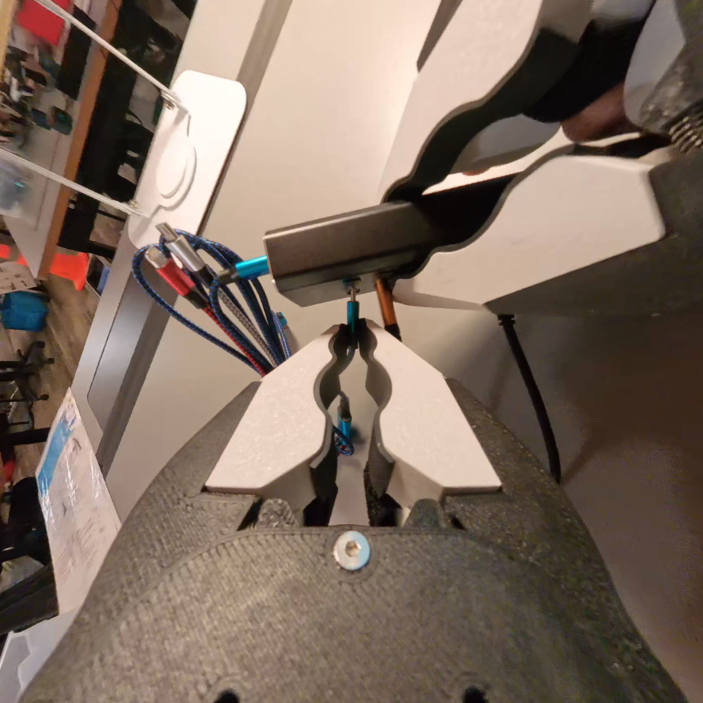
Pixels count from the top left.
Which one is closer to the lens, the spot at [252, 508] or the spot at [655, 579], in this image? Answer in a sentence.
In the comparison between the spot at [252, 508] and the spot at [655, 579], the closer to the camera is the spot at [252, 508].
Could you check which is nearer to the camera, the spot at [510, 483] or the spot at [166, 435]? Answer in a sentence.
When the spot at [510, 483] and the spot at [166, 435] are compared by distance to the camera, the closer is the spot at [510, 483].
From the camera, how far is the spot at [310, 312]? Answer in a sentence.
The depth of the spot at [310, 312] is 250 millimetres.
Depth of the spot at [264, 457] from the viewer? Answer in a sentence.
The picture puts the spot at [264, 457] at a depth of 71 millimetres.
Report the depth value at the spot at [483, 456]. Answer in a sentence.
The camera is separated from the spot at [483, 456] by 71 millimetres.
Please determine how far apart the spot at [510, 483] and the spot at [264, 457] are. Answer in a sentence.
The distance of the spot at [510, 483] from the spot at [264, 457] is about 56 millimetres.
